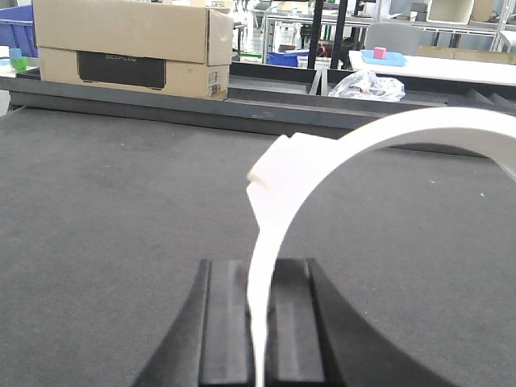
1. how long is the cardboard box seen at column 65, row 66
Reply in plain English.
About 19.8 inches.
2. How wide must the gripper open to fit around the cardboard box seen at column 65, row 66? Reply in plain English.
Approximately 3.3 inches.
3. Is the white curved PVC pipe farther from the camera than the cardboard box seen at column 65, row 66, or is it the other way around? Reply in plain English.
It would be the cardboard box.
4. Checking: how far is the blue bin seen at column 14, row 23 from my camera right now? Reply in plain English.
65.3 inches, roughly.
